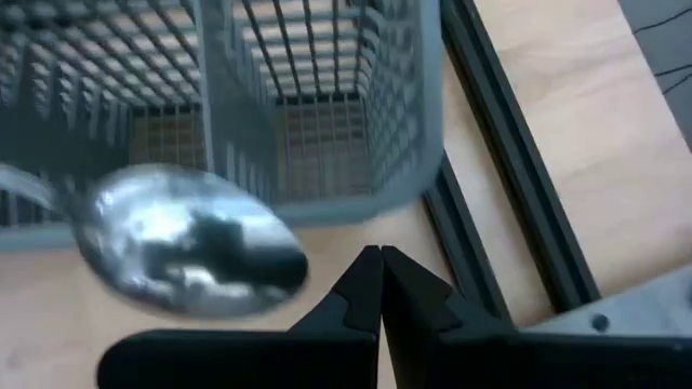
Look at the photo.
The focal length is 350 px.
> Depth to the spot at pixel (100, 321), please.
Approximately 20.9 centimetres
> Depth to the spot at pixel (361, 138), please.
Approximately 22.4 centimetres
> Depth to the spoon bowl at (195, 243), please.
Approximately 8.8 centimetres
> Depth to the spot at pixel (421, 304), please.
Approximately 6.8 centimetres
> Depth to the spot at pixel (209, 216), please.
Approximately 8.9 centimetres
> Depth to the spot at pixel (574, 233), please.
Approximately 22.0 centimetres
